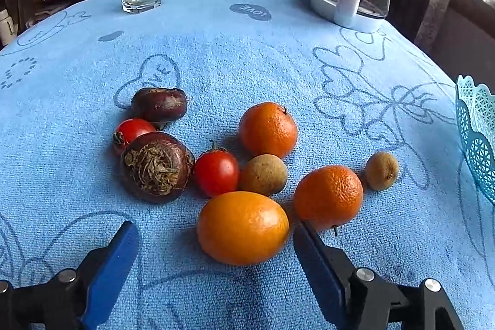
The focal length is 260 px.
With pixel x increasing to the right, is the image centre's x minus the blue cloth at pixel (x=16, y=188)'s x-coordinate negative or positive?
Positive
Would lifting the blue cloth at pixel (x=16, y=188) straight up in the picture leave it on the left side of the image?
Yes
